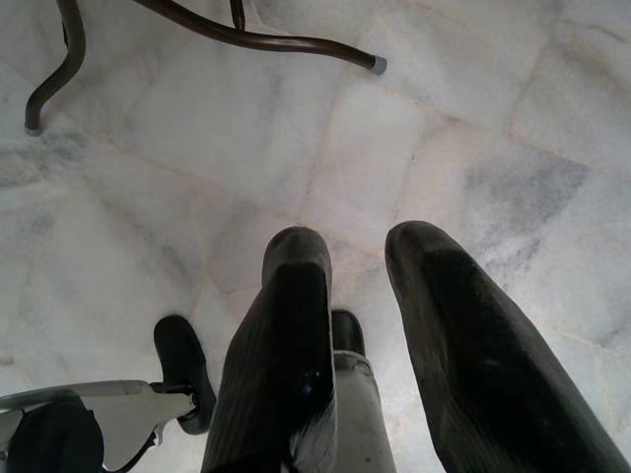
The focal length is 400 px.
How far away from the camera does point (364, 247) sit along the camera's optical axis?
2.121 feet

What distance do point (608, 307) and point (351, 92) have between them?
1.724ft

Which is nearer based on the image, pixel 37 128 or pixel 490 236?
pixel 490 236

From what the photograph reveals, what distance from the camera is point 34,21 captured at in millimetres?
741

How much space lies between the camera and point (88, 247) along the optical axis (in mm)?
697

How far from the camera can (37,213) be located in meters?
0.715

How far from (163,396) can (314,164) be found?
1.344 feet

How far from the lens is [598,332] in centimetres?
60.5

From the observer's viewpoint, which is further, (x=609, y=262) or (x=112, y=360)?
(x=112, y=360)

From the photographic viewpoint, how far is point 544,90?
2.082 feet

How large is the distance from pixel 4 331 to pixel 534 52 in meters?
1.030

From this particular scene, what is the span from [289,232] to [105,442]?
0.385 meters

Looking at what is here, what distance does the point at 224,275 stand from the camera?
666mm

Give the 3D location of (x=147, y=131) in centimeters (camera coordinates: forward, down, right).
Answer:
(69.9, -17.8, -30.0)

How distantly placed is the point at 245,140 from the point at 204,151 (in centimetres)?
7.3

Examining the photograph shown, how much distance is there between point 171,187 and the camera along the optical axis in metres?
0.687

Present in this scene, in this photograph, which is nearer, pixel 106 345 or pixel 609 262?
pixel 609 262

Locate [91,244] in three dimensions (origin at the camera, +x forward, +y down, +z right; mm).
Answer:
(697, 22, -398)

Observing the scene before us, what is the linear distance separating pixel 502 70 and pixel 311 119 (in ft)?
1.051

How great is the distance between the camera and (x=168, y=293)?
26.54 inches

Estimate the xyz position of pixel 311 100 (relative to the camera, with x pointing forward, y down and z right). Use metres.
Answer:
(0.672, -0.224, -0.010)
